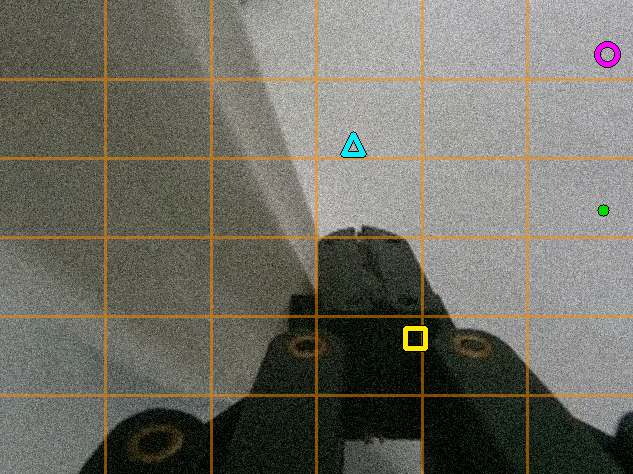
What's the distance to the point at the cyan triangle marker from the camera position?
Looks like 152 mm.
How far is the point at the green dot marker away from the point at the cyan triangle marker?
roughly 73 mm
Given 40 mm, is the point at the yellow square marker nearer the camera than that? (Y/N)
N.
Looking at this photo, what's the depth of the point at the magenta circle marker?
Close to 154 mm.
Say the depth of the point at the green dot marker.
Maybe 126 mm.
